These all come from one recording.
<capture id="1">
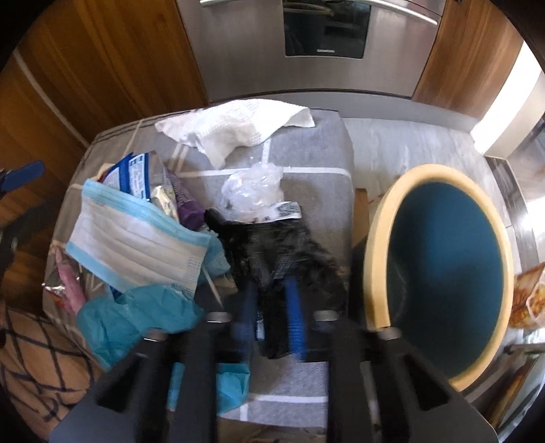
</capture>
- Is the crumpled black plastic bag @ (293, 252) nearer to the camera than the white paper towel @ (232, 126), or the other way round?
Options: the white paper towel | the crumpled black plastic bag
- the crumpled black plastic bag
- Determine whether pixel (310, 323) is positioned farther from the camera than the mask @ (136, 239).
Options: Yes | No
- No
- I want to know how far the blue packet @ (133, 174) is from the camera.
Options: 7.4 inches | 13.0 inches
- 7.4 inches
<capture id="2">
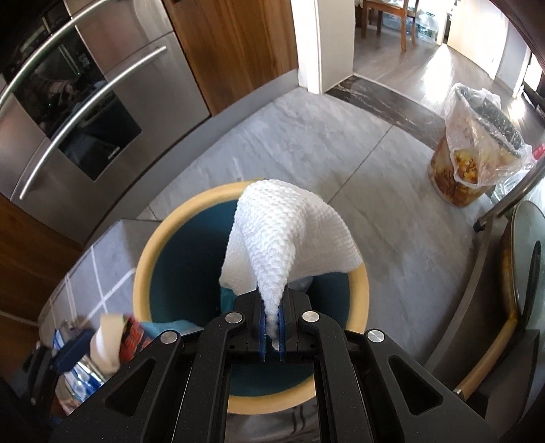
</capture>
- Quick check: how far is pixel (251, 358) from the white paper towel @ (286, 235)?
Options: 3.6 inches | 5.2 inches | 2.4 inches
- 2.4 inches
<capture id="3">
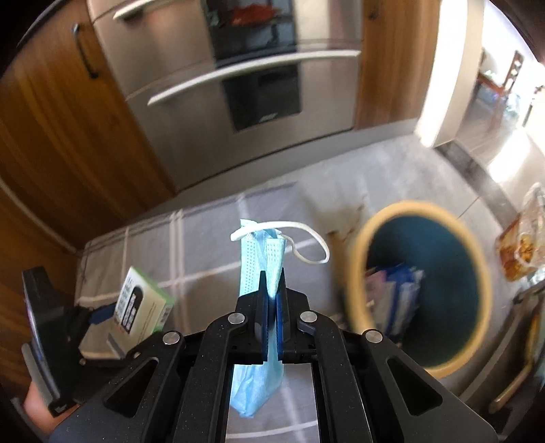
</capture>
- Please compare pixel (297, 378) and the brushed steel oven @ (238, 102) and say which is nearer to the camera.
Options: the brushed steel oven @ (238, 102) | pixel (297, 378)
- pixel (297, 378)
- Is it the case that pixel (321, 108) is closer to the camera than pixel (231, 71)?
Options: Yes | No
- No
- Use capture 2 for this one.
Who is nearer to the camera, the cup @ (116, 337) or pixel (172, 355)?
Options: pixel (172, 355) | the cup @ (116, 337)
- pixel (172, 355)
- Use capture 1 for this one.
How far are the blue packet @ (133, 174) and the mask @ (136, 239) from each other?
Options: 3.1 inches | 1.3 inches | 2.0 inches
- 3.1 inches
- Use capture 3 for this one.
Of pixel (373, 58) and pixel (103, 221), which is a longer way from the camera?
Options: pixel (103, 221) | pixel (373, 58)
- pixel (103, 221)
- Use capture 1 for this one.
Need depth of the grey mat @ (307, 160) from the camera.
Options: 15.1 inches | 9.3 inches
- 9.3 inches
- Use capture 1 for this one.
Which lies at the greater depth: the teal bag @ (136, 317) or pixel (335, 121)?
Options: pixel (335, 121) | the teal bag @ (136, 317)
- pixel (335, 121)
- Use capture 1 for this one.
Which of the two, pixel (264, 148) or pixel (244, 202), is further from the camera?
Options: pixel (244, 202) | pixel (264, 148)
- pixel (264, 148)
